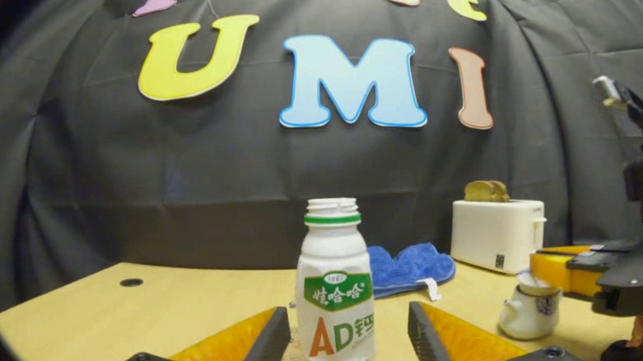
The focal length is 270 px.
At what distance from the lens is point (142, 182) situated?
21.63 inches

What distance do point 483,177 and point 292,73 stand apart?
1.868 ft

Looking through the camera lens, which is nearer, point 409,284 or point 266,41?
point 409,284

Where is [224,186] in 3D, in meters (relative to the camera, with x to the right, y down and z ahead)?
(-0.216, 0.012, 0.555)

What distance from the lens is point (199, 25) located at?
0.582 meters

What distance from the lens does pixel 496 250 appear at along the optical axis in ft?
1.385

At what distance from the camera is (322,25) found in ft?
1.952

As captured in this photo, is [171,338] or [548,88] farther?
[548,88]

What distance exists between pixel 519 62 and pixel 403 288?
910 millimetres

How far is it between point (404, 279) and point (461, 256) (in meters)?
0.233

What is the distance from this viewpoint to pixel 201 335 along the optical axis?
0.258 m

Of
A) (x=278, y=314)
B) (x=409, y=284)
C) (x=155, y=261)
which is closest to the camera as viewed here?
(x=278, y=314)

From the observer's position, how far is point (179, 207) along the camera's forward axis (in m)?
0.550

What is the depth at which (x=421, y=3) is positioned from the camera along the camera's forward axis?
0.627m

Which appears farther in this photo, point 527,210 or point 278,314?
point 527,210

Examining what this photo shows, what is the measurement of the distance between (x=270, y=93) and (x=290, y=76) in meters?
0.065

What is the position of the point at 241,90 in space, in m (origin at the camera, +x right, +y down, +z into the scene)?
(-0.191, -0.244, 0.571)

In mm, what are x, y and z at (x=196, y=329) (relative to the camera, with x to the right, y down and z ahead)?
(-177, 224, 274)

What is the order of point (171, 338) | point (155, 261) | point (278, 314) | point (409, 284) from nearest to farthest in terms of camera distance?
1. point (278, 314)
2. point (171, 338)
3. point (409, 284)
4. point (155, 261)

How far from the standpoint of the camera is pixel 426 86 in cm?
59.9

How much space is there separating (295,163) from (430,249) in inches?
14.13

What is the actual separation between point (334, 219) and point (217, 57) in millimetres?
620

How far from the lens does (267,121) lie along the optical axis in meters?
0.566
